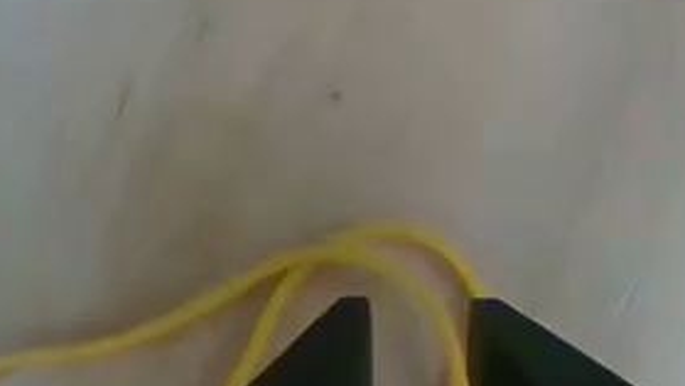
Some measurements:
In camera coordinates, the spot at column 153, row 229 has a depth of 11.5 centimeters.
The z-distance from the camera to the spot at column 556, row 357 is 8.5 centimeters.
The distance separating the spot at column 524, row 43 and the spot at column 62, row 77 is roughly 6.8 centimeters.
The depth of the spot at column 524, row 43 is 12.2 centimeters.
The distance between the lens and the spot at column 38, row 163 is 11.2 centimeters.
